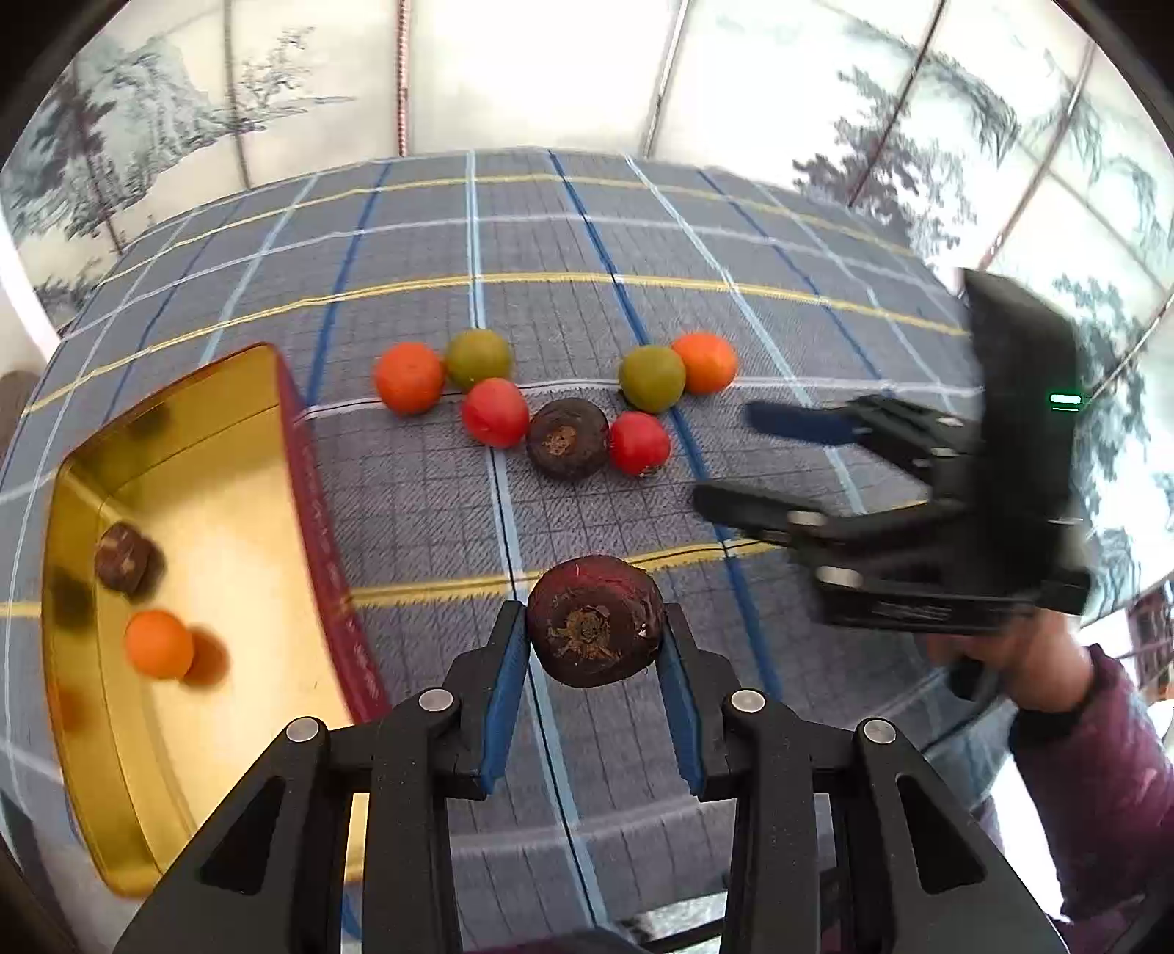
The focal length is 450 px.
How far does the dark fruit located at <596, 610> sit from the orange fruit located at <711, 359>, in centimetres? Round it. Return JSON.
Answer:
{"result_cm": 18}
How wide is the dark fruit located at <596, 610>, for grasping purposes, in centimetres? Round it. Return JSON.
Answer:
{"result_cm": 3}
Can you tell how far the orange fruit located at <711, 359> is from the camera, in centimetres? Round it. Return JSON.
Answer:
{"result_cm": 24}
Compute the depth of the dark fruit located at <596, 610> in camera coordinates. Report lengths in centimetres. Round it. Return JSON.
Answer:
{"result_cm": 11}
